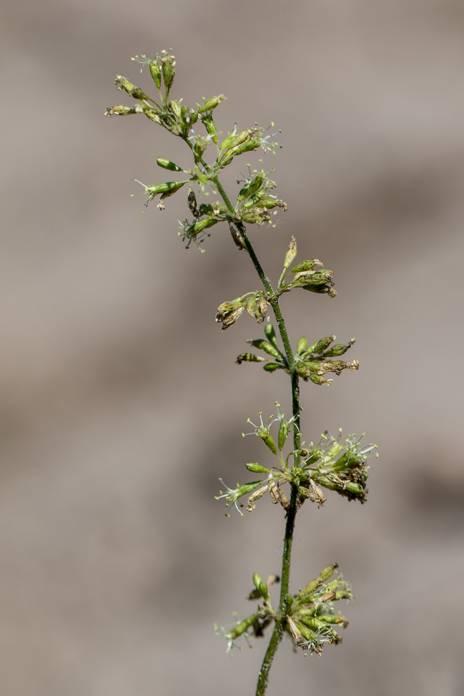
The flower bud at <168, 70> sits 8.8 cm from the camera.
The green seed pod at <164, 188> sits 9.4 cm from the camera.
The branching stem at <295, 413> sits 8.9 cm from the camera.
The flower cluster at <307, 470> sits 9.2 cm from the camera.
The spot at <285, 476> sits 9.1 cm from the camera.
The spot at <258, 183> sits 9.1 cm from the camera.
